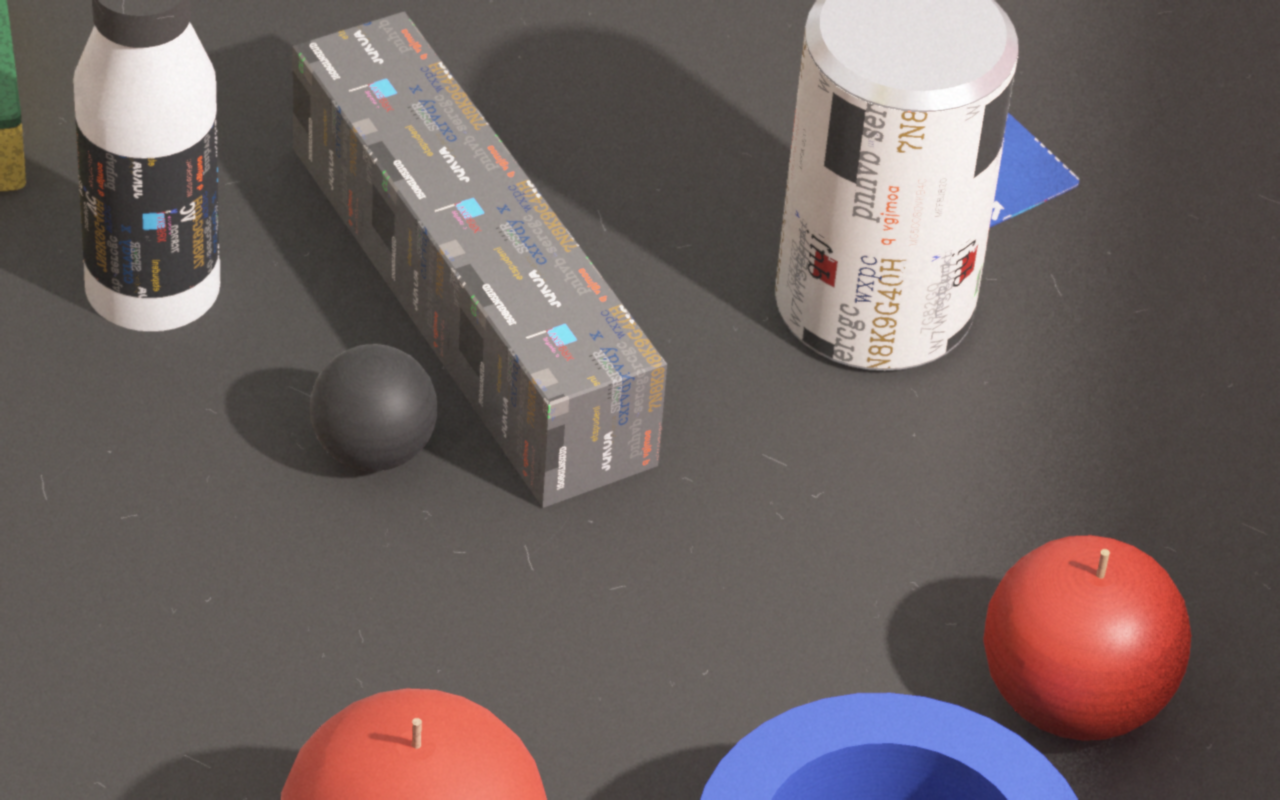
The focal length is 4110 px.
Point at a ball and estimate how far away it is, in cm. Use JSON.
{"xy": [373, 407], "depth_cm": 126.4}
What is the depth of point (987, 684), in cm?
124.7
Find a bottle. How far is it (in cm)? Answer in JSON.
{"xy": [147, 165], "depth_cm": 127.6}
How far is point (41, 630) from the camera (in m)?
1.240
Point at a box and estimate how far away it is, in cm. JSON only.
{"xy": [478, 259], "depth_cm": 129.3}
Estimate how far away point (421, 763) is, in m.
1.125
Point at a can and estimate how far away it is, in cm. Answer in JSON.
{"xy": [893, 176], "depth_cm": 126.9}
